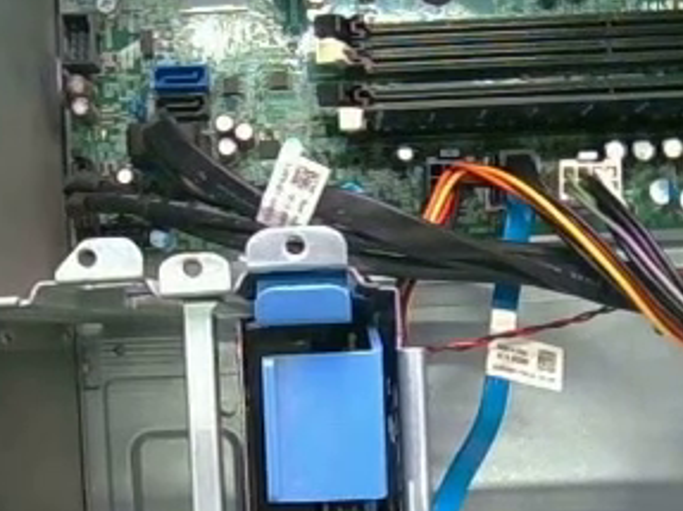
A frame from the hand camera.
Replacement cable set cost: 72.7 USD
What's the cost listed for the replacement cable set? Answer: The replacement cable set is listed at 72.7 USD.
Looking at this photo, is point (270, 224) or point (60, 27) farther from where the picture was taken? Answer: point (60, 27)
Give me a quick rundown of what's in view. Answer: It's the inside of an open computer case, with a green circuit board and black memory slots along the top. A bundle of black cables crosses the middle, with multicoloured wires and a flat blue cable on the right. Below are metal brackets and a bright blue plastic part in a dark frame.
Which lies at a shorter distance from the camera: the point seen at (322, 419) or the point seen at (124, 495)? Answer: point seen at (322, 419)
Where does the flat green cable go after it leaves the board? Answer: The flat cable is blue, not green, and it runs down from the board toward the bottom of the photo.
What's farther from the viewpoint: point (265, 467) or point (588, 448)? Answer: point (588, 448)
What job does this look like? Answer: It looks like someone is servicing or taking apart a desktop computer, though no specific step is visible.
